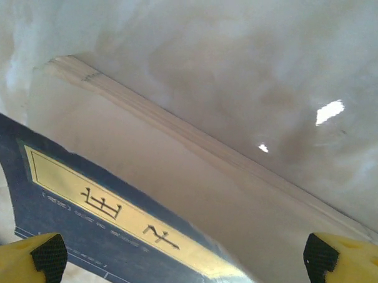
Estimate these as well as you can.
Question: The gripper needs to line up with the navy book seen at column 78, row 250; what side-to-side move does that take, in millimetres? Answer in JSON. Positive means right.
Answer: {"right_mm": -71}

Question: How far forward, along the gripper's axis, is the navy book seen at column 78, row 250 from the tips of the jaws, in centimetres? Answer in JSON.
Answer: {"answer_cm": 5.0}

